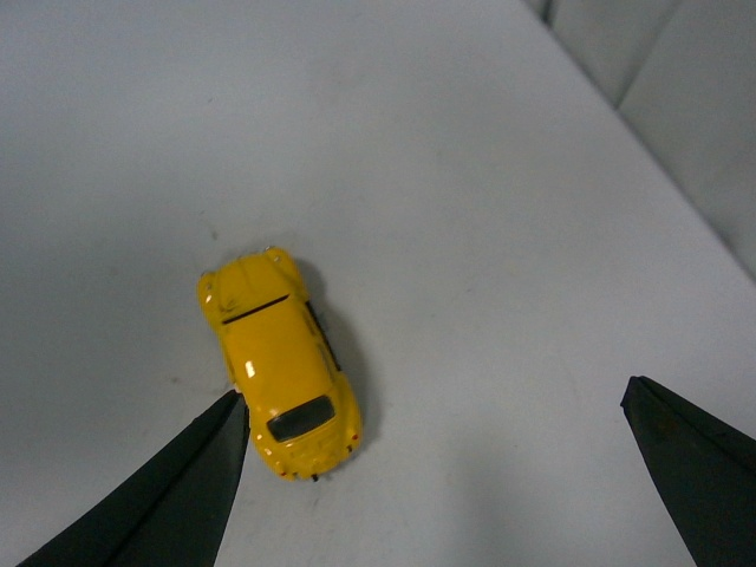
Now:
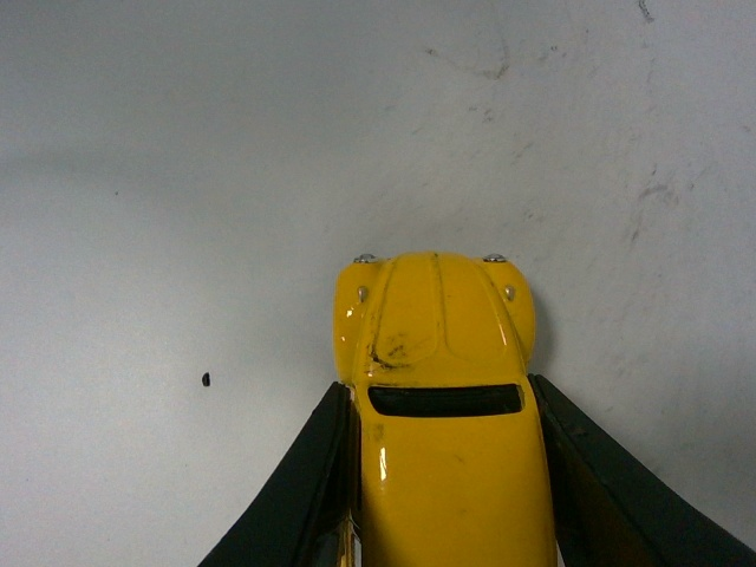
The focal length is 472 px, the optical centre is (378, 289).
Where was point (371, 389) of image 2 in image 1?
moved
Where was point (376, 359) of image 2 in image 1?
moved
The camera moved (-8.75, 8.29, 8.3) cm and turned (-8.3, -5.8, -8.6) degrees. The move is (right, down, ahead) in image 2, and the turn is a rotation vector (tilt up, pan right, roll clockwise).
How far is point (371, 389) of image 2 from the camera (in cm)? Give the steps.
Match in image 1: it moved, so can't triangulate
Estimated depth ~ 8.9 cm
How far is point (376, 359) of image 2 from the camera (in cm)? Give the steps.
Match in image 1: it moved, so can't triangulate
Estimated depth ~ 9.1 cm
